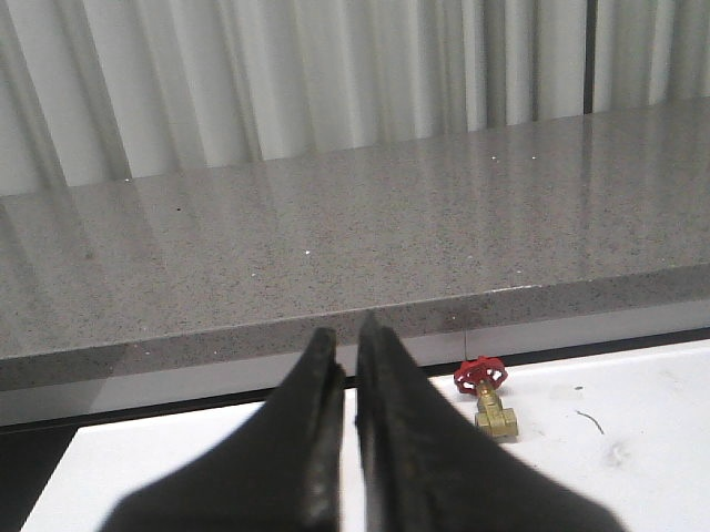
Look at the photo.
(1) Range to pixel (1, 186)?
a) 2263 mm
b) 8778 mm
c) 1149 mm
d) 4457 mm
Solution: c) 1149 mm
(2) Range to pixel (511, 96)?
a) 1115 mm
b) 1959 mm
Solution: a) 1115 mm
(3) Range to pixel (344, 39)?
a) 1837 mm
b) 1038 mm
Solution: b) 1038 mm
